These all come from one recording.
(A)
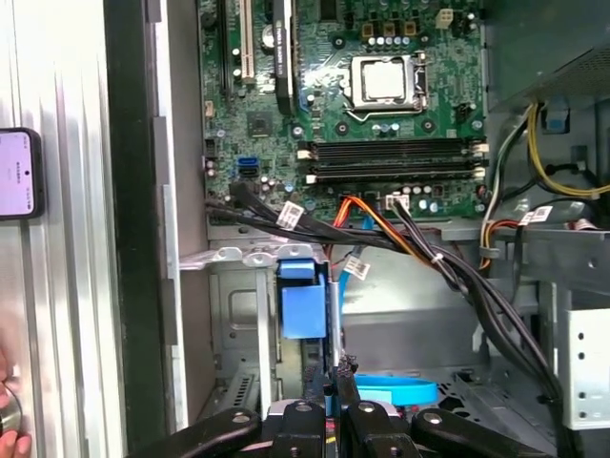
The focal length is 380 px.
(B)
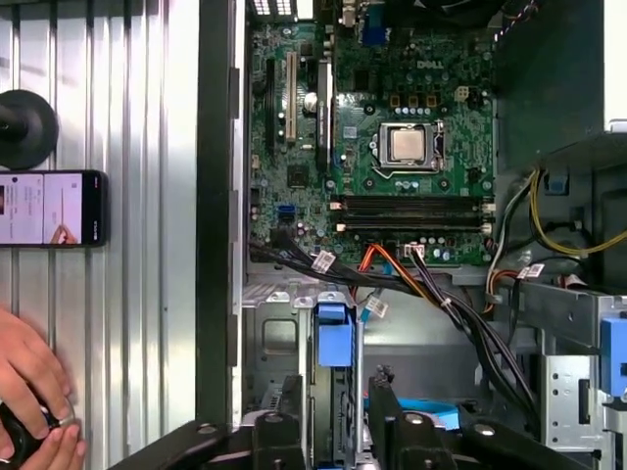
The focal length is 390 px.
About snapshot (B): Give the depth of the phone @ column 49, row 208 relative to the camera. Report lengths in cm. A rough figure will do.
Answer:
39
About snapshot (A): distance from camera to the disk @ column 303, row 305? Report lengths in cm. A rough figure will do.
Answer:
19
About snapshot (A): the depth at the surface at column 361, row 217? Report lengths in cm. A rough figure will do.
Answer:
32
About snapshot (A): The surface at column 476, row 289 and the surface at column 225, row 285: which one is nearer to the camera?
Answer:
surface at column 476, row 289
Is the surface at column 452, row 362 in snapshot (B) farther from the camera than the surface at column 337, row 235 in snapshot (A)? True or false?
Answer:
True
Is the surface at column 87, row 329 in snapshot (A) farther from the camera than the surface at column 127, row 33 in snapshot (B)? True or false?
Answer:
False
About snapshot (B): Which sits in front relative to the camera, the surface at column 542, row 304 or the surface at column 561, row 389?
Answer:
surface at column 561, row 389
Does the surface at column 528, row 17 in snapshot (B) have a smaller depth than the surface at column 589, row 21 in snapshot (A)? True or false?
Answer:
False
